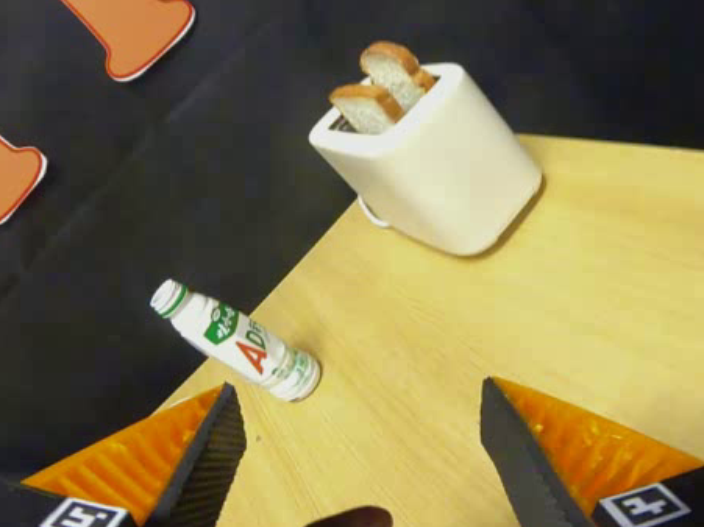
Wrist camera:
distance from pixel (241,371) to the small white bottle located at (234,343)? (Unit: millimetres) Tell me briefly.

The 3D distance between pixel (241,371) and the small white bottle located at (234,343) comes to 39 millimeters.

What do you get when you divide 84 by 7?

Twelve

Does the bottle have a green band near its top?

Yes, there is a green band near the top of the bottle.

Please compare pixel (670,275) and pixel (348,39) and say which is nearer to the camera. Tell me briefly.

Checking pixel (670,275) against pixel (348,39), the one with less depth is pixel (670,275).

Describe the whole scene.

A white toaster with slices of bread sticking out of it and a white bottle with green and red markings stand on a light wooden surface, seen at a tilt. Behind them is a dark backdrop with orange shapes edged in white at the upper left. The open orange and black jaws of a gripper show at the lower corners.

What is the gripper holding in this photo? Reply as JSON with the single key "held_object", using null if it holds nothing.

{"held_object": null}

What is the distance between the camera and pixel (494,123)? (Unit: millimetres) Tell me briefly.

From the lens, pixel (494,123) is about 366 millimeters away.

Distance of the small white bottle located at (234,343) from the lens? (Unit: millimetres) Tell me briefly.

The z-distance from the camera to the small white bottle located at (234,343) is 429 millimeters.

